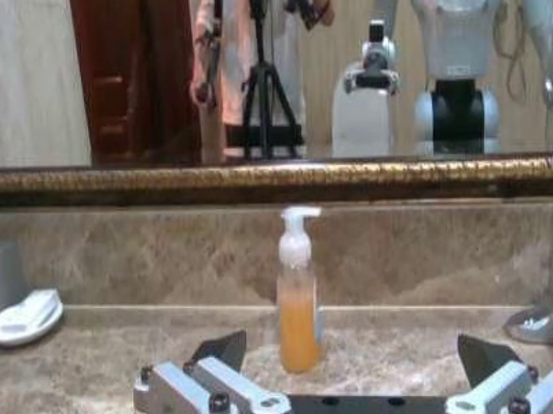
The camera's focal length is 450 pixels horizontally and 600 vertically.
Question: Can you estimate how far the surface at x=190, y=13 is from the surface at x=88, y=191? Reply in plain English.
Answer: The distance separating the surface at x=88, y=191 and the surface at x=190, y=13 is roughly 1462 mm.

Question: Can you estimate how far the surface at x=37, y=121 is from the surface at x=464, y=195? Reply in plain English.
Answer: The distance separating the surface at x=464, y=195 and the surface at x=37, y=121 is roughly 1095 mm.

Question: Can you estimate how far the surface at x=197, y=255 is from the surface at x=73, y=54? Reply in plain English.
Answer: The distance separating the surface at x=73, y=54 and the surface at x=197, y=255 is roughly 861 mm.

